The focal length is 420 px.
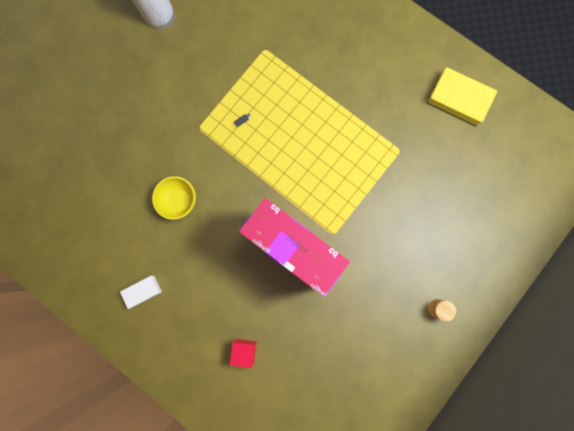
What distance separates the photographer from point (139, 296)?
780 millimetres

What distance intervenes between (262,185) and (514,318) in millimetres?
519

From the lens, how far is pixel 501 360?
69.5cm

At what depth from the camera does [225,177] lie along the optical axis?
0.82 metres

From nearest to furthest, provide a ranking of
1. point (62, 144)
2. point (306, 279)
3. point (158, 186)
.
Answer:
point (306, 279), point (158, 186), point (62, 144)

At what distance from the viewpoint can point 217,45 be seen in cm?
85.1

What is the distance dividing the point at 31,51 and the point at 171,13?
30.3 centimetres

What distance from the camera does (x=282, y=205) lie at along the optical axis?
0.81 metres

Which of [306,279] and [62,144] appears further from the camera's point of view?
[62,144]

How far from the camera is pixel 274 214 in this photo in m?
0.61

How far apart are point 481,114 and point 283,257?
1.576 ft

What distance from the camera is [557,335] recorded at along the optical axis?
2.008 feet

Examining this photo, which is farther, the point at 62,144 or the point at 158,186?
the point at 62,144

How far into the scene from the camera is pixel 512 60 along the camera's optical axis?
71.09 inches

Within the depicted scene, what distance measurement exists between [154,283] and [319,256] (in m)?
0.35

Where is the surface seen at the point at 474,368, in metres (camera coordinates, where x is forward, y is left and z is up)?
(0.749, -0.336, -0.275)

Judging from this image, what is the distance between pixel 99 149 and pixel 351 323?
599 mm

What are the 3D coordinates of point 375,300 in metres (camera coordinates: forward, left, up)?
(0.782, -0.166, -0.159)

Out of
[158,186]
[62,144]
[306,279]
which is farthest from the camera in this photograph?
[62,144]

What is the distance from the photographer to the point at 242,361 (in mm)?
739

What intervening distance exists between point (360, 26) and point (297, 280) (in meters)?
0.52

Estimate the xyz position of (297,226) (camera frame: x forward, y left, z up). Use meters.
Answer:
(0.608, -0.015, -0.016)

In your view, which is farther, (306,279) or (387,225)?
(387,225)
